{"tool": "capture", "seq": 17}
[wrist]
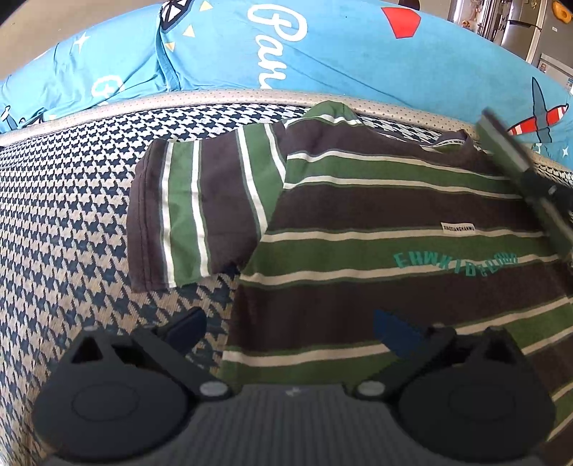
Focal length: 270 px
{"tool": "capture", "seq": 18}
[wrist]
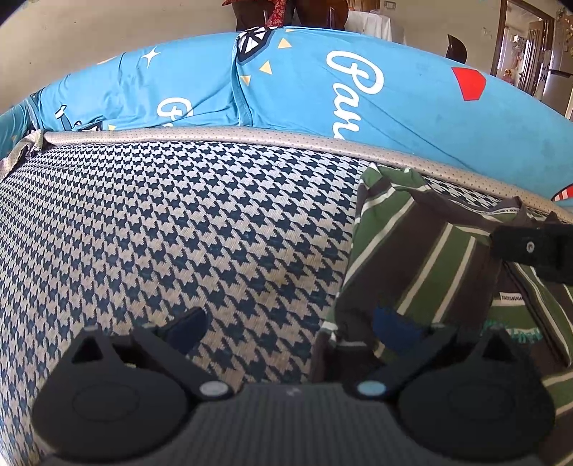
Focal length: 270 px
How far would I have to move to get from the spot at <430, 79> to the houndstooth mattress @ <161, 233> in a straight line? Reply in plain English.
Somewhere around 38.9 cm.
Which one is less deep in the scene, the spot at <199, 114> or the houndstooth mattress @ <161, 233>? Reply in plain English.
Pretty sure it's the houndstooth mattress @ <161, 233>.
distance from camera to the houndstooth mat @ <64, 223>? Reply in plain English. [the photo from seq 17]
I'd say 20.0 cm.
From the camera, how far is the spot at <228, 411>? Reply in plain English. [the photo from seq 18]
The spot at <228, 411> sits about 5.0 cm away.
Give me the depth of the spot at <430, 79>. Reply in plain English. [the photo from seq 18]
Approximately 27.8 cm.
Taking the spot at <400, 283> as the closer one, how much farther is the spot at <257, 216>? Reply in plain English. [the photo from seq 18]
The spot at <257, 216> sits 5.9 cm further back.
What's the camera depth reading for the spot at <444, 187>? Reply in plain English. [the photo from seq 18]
It's 30.0 cm away.
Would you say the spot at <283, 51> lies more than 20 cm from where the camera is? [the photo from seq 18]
yes
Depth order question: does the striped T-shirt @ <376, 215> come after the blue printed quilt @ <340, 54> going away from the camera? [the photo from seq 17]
no
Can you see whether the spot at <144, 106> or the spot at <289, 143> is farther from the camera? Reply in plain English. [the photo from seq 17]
The spot at <144, 106> is the farther one.
